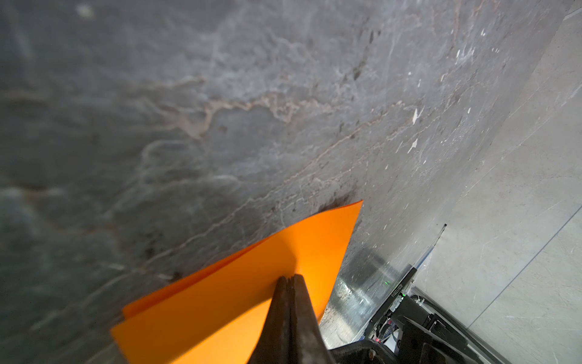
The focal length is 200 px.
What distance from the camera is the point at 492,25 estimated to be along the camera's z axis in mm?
133

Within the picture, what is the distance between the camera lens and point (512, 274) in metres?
0.535

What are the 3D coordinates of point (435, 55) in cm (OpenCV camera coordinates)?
(7.0, -5.2, 9.8)

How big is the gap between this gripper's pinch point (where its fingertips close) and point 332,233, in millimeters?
33

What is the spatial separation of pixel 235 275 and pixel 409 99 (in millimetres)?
107

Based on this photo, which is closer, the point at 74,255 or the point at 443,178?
the point at 74,255

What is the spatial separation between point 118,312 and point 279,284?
5.5 cm

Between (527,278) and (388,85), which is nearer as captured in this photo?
(388,85)

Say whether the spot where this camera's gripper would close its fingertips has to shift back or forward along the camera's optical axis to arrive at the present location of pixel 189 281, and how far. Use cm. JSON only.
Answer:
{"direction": "back", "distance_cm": 3.5}

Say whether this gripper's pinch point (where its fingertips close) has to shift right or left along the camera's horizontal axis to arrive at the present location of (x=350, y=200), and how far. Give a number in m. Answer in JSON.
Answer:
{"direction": "right", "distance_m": 0.032}

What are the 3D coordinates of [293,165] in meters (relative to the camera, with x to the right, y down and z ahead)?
(0.001, -0.002, 0.067)

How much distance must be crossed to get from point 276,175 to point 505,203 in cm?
71.6

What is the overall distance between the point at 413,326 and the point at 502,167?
56.6cm

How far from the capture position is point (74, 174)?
33mm

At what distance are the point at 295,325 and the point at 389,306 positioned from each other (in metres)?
0.447

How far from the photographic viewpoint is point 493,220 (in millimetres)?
541

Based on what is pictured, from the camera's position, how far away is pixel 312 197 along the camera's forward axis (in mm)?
82

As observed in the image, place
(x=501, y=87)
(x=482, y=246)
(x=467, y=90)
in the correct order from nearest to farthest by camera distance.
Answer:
(x=467, y=90), (x=501, y=87), (x=482, y=246)

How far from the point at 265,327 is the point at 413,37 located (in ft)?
0.374

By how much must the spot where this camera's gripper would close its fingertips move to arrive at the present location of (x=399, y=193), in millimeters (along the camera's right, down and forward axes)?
(86, -36, 64)

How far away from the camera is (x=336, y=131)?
73mm

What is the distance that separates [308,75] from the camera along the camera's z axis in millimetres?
55

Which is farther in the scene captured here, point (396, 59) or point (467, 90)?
point (467, 90)

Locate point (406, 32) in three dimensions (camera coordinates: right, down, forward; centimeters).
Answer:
(4.3, -4.8, 7.5)

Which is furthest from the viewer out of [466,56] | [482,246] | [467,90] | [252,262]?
[482,246]

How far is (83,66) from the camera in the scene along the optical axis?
29 millimetres

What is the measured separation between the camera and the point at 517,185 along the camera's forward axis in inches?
19.33
